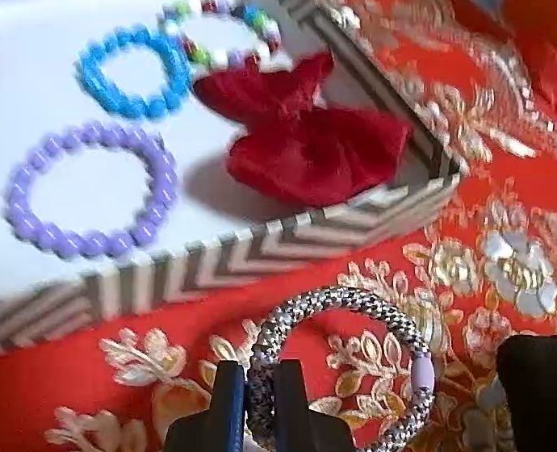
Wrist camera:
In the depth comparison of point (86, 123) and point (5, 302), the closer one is point (5, 302).
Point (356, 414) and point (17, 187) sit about 15 cm from each other.
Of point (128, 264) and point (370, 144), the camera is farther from point (370, 144).
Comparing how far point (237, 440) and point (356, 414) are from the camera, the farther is point (356, 414).
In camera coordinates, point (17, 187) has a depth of 17 cm.
